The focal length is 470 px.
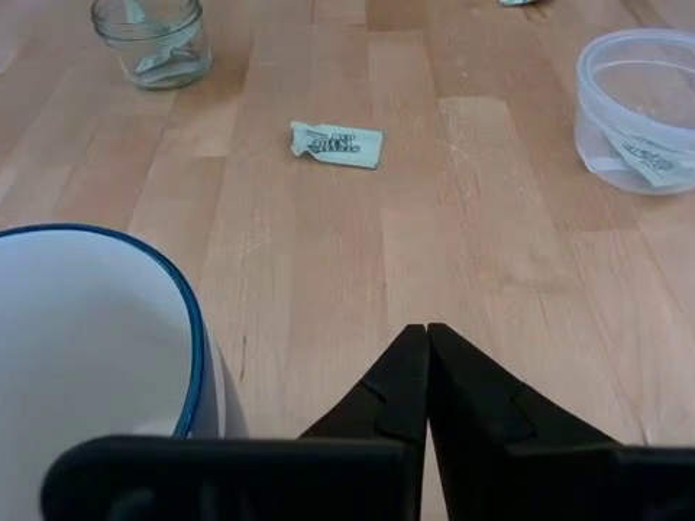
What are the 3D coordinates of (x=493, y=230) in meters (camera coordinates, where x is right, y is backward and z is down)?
(0.079, -0.250, -0.016)

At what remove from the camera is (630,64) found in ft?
0.925

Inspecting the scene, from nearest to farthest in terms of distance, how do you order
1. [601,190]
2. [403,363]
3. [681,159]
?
[403,363], [681,159], [601,190]

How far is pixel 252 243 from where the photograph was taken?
0.251 metres

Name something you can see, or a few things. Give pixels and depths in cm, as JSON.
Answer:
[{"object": "packet", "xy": [647, 154], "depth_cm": 23.6}]

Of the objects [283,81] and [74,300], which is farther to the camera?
[283,81]

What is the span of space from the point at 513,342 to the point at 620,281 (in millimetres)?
69

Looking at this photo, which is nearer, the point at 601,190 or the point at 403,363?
the point at 403,363

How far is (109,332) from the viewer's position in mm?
128

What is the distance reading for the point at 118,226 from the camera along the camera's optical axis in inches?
10.31

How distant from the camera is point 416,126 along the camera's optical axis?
30.9 centimetres

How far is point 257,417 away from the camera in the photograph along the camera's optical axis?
191mm

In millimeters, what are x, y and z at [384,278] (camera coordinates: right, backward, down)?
(19, -233, 9)

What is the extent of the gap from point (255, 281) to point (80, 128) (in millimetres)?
187

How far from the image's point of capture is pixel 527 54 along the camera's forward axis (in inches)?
14.33

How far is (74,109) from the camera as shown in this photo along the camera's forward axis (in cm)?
33.6

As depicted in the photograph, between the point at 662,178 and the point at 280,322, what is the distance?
0.718ft

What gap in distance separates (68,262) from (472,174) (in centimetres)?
22.2
